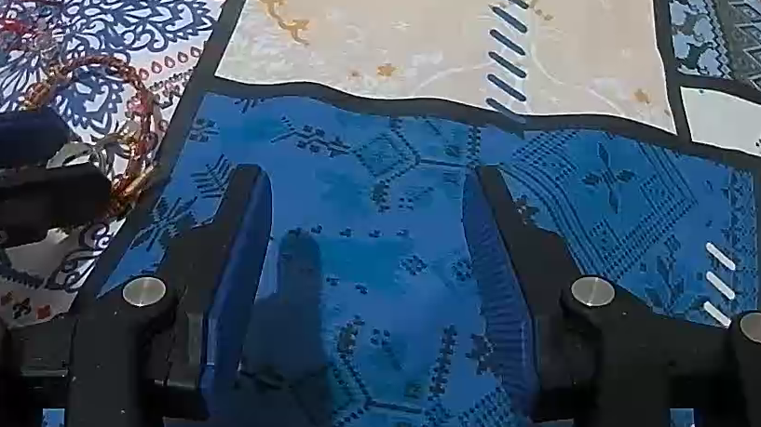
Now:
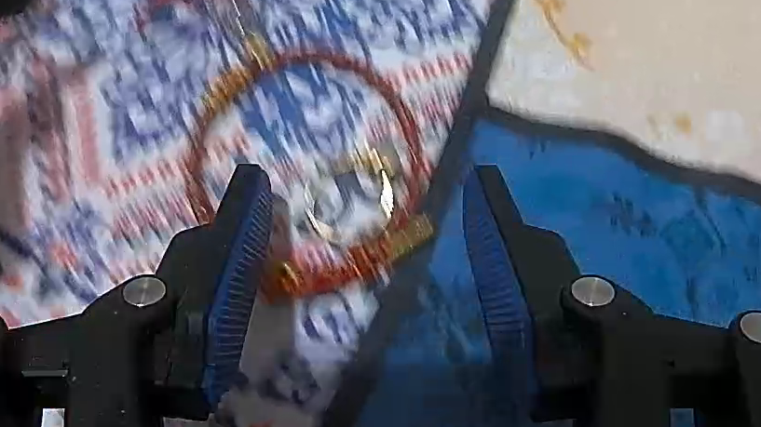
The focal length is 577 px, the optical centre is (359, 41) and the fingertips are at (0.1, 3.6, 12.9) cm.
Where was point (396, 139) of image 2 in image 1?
[143, 111]
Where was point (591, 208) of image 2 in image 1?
[284, 138]
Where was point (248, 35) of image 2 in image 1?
[53, 60]
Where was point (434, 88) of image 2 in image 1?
[172, 73]
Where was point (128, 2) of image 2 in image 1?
out of view
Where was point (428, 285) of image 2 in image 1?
[159, 205]
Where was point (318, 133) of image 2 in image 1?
[93, 116]
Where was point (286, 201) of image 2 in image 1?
[71, 165]
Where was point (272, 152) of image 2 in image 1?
[63, 134]
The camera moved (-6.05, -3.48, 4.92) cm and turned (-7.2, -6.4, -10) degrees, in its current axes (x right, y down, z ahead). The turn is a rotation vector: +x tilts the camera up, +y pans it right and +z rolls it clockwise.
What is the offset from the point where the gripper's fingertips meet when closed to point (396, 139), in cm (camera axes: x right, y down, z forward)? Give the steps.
Match in image 1: (143, 111)
Lens distortion: too large to triangulate
Depth by eye: about 13.8 cm
Right of the camera = (x - centre x) * depth / focal length = (396 - 359) * 13.8 / 577 = 0.9 cm
Down from the camera = (y - centre y) * depth / focal length = (139 - 41) * 13.8 / 577 = 2.3 cm
From the fingertips = (right, down, depth) - fingertips = (0.9, 2.3, 13.8) - (0.1, 3.6, 12.9) = (0.8, -1.3, 0.9) cm
Would the fingertips close on that exact spot? maybe
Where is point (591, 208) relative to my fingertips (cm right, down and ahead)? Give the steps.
Match in image 1: (284, 138)
Lens distortion: too large to triangulate
Depth by eye: about 12.5 cm
Right of the camera: about 5.5 cm
Down from the camera: about 4.0 cm
From the fingertips = (right, down, depth) - fingertips = (5.5, 4.0, 12.5) - (0.1, 3.6, 12.9) = (5.4, 0.4, -0.4) cm
Would the fingertips close on that exact spot? no
